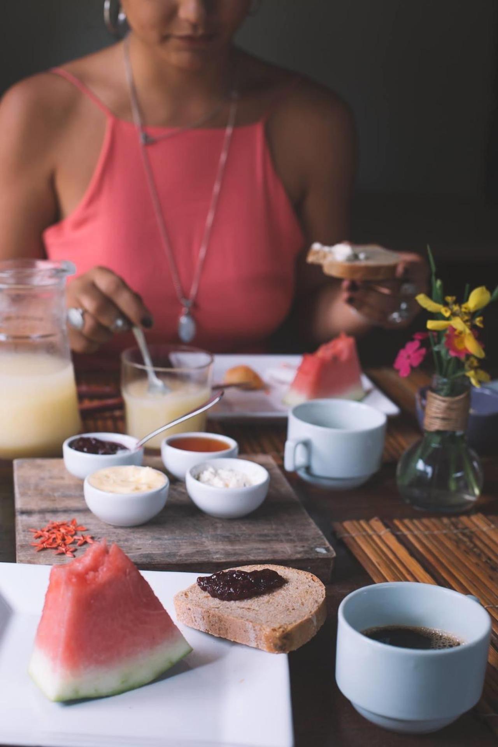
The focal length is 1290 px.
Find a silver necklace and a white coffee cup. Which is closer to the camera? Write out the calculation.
Silver necklace: pixel (155, 196), depth ≈ 148.8 cm
White coffee cup: pixel (411, 669), depth ≈ 68.7 cm
Comparison: 68.7 < 148.8
Closer to the camera: white coffee cup
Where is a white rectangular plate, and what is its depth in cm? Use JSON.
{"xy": [274, 389], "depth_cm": 124.2}
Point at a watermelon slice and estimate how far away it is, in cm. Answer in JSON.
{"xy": [102, 629], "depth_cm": 73.6}
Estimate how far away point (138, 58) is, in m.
1.459
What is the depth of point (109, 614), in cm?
74.1
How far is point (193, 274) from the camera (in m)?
1.511
